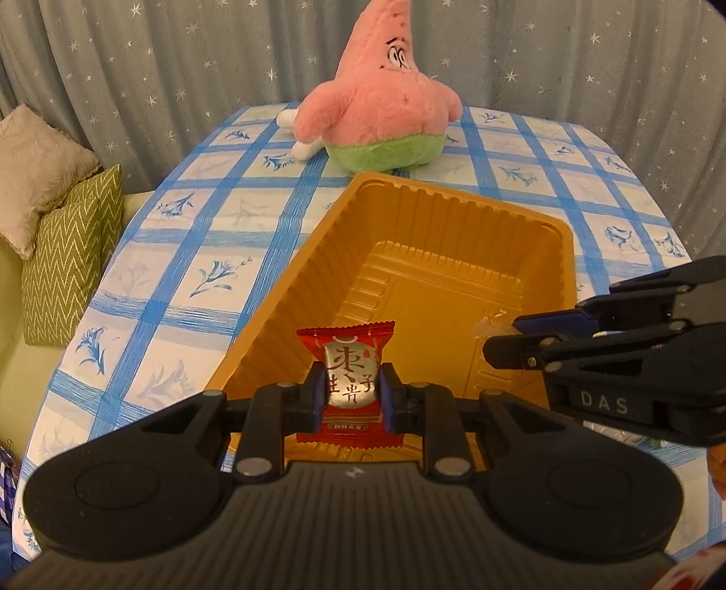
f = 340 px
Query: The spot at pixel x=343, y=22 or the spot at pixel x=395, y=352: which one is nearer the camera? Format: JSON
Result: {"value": "spot at pixel x=395, y=352"}
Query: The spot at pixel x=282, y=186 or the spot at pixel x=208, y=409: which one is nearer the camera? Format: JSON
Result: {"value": "spot at pixel x=208, y=409"}
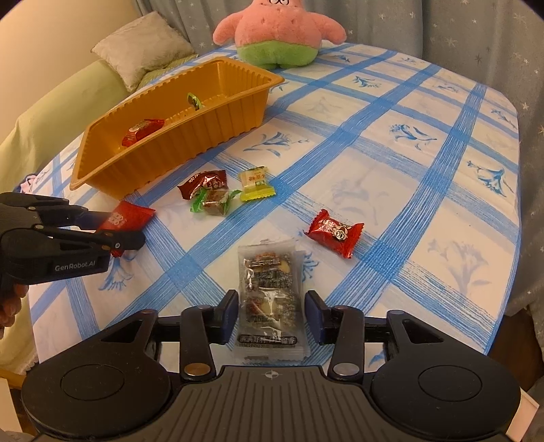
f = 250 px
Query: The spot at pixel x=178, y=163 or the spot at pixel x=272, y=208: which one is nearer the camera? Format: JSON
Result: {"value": "spot at pixel x=272, y=208"}
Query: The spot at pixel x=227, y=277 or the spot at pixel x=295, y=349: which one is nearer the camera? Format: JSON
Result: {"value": "spot at pixel x=295, y=349"}
